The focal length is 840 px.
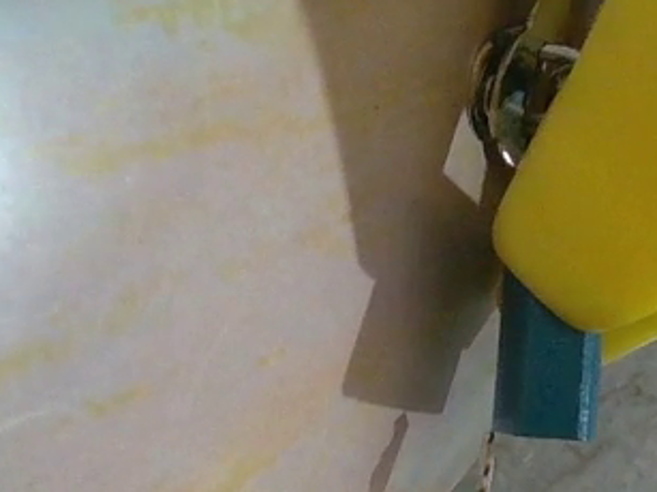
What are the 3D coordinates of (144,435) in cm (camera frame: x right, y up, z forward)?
(-1.3, -1.3, 6.0)

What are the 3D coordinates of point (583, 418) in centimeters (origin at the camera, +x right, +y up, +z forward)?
(2.5, -1.7, 7.9)

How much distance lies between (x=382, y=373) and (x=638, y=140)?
34 millimetres

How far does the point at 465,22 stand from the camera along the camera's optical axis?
0.082 metres

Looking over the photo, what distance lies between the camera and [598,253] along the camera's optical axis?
73mm

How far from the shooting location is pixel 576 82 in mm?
72

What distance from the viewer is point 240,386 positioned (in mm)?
67

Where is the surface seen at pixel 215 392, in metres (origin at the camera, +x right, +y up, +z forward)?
(-0.009, -0.011, 0.065)

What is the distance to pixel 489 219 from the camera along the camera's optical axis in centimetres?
9.8

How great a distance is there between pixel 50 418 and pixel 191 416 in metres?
0.013

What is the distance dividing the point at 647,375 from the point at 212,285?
0.294 meters

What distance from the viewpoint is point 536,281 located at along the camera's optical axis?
0.077 meters

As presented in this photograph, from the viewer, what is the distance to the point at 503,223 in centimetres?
7.8

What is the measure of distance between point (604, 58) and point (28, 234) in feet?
0.155

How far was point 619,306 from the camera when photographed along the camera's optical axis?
7.5cm

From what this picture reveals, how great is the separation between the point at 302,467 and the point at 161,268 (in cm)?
2.9

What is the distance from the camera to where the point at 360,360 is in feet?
0.268

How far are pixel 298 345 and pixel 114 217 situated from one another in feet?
0.080
